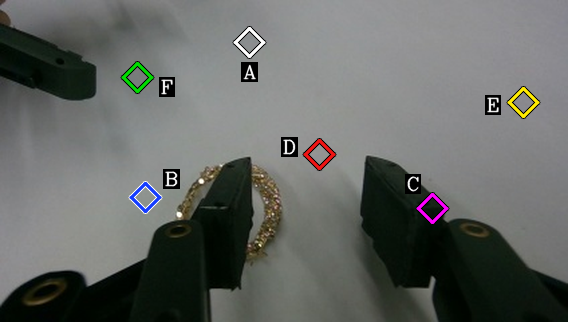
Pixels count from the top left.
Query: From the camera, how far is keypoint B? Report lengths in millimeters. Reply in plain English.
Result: Looks like 137mm.
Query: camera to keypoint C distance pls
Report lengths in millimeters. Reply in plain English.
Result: About 68mm.
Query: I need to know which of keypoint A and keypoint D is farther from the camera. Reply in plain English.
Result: It's keypoint A.
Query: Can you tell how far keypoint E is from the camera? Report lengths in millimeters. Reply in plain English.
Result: Somewhere near 132mm.
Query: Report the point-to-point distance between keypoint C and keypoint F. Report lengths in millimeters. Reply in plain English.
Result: That's roughly 182mm.
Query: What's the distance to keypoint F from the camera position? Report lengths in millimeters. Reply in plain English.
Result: The depth is 182mm.
